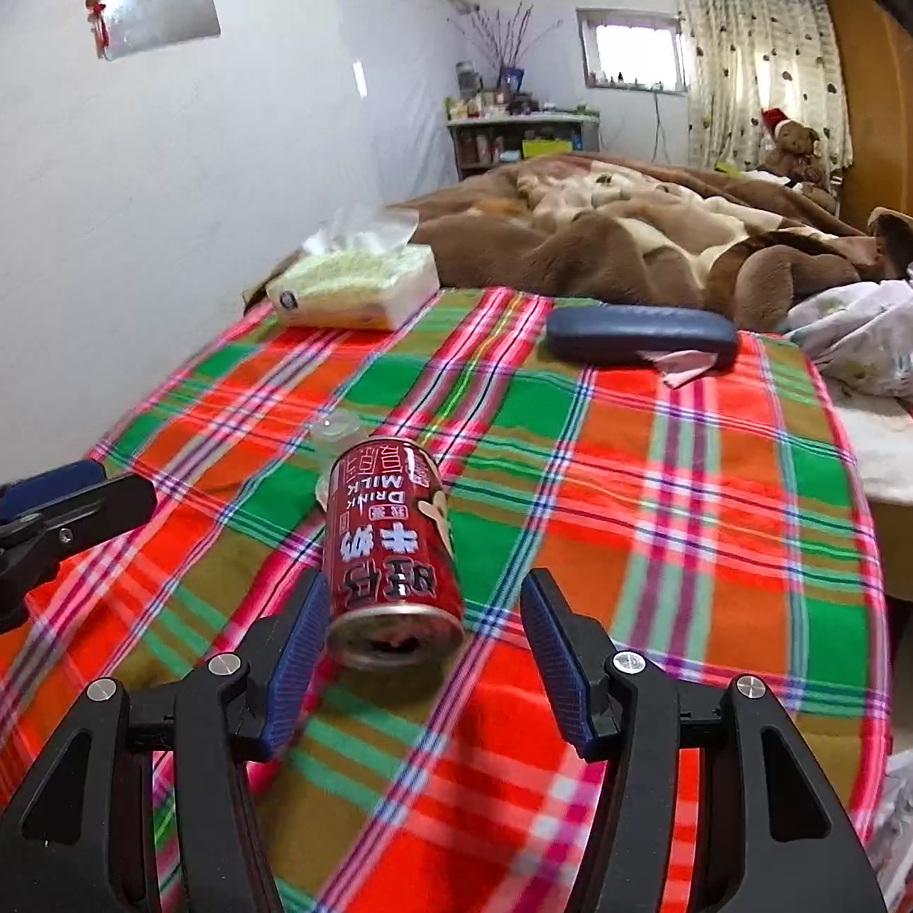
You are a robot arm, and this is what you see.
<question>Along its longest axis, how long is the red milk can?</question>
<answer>0.092m</answer>
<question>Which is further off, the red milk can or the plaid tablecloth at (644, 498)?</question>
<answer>the plaid tablecloth</answer>
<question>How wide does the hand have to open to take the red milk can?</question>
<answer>0.045m</answer>
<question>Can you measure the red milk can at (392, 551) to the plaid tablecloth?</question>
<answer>0.131m</answer>
